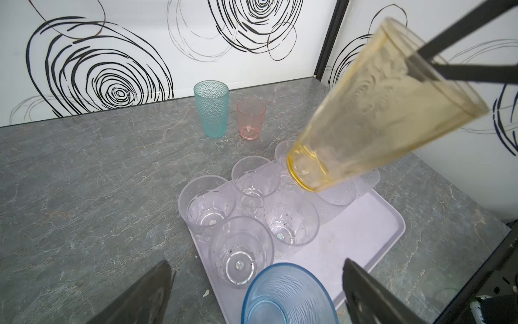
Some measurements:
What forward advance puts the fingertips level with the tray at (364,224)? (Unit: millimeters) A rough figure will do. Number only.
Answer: 217
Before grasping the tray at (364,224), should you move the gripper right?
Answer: Yep
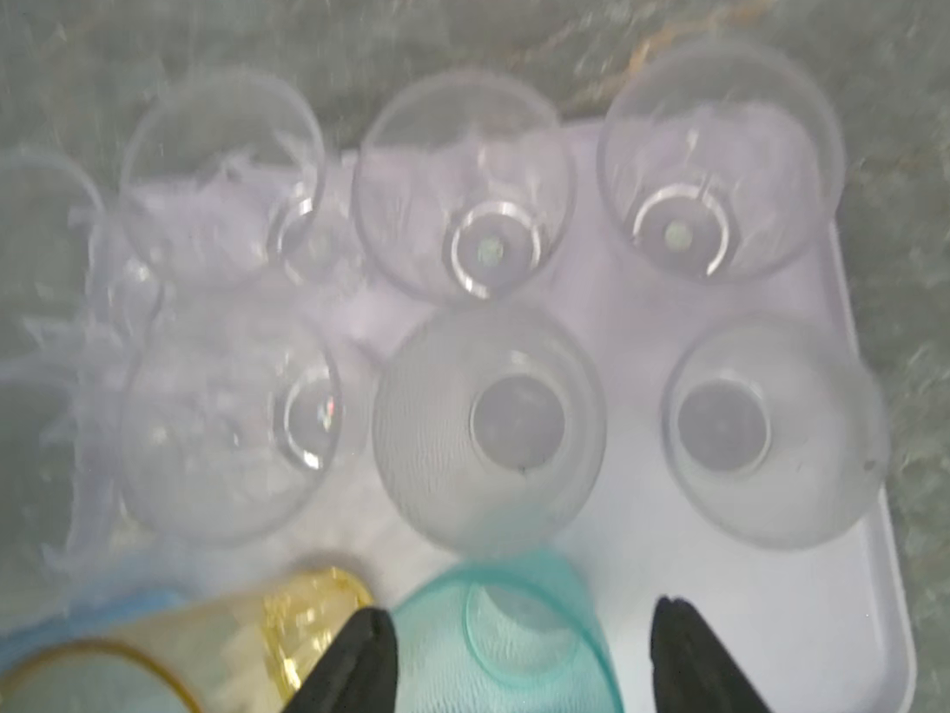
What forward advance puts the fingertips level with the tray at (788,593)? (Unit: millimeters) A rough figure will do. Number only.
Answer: 111
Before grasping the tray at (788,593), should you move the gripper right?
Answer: Yep
